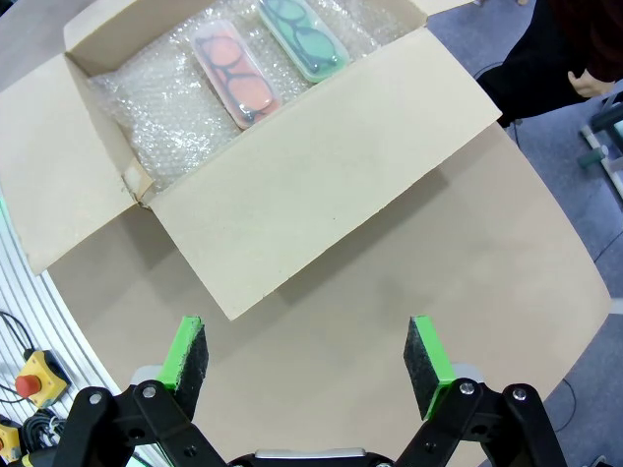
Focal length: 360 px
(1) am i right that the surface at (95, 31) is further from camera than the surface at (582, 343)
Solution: No.
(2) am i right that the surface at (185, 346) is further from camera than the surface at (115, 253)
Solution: No.
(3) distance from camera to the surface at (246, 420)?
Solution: 0.370m.
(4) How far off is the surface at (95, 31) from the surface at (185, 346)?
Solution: 0.424m.
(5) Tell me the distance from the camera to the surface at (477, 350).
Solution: 0.382m.
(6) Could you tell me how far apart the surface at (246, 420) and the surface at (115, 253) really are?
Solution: 0.254m.
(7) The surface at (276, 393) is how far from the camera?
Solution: 0.375m.
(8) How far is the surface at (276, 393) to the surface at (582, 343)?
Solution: 0.425m.
